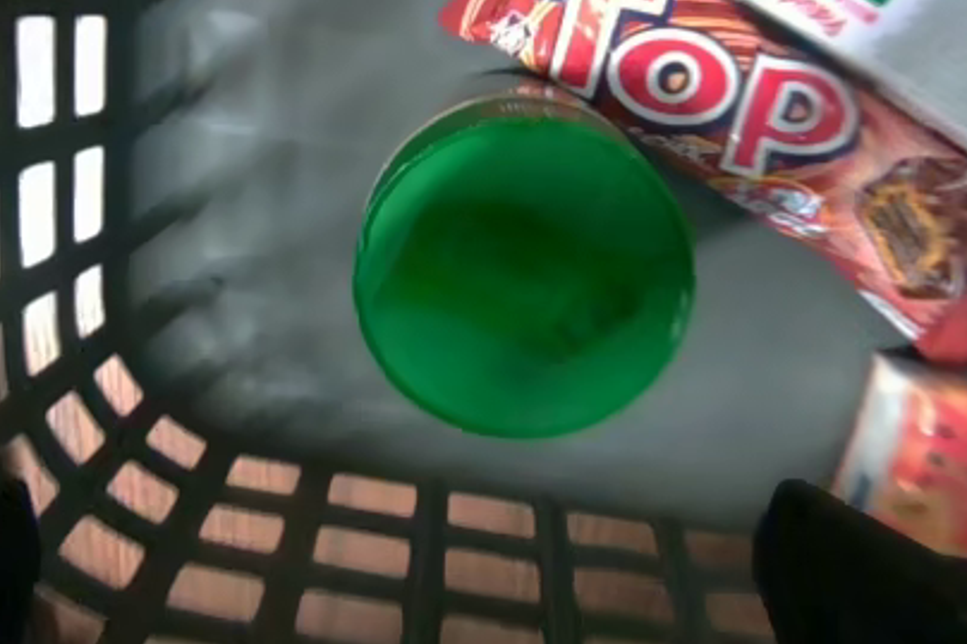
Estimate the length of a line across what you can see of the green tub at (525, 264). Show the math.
Real span ≈ 6.5 cm
Edges: (399, 392), (638, 153)
Span in pixels = √((638 - 399)² + (392 - 153)²) = 338 px
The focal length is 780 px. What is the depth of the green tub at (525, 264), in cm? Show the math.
Depth = focal length × real span / span in pixels = 780 × 6.5 / 338 = 15.0 cm
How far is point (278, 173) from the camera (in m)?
0.236
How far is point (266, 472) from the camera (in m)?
0.237
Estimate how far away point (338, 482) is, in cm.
23.8
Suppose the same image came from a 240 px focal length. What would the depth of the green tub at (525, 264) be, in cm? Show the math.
Depth = focal length × real span / span in pixels = 240 × 6.5 / 338 = 4.6 cm
